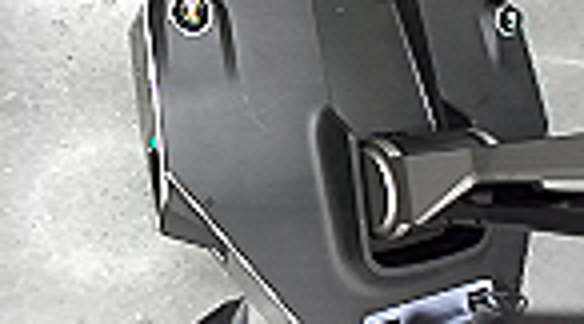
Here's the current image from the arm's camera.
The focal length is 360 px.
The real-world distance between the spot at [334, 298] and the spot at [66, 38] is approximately 65.4 cm.
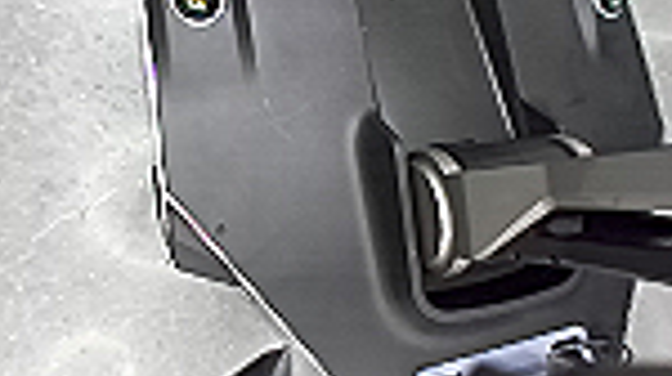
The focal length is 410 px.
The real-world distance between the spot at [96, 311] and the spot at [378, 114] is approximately 55.8 cm.
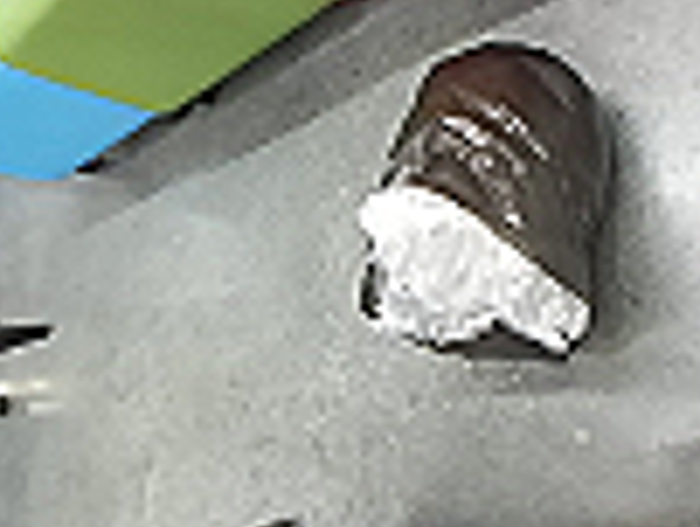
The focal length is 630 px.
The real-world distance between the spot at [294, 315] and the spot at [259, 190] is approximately 29.0 cm.
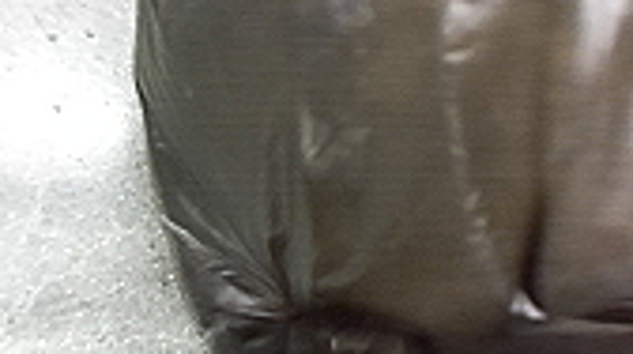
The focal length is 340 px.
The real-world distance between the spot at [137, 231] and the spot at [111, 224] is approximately 1.1 cm.
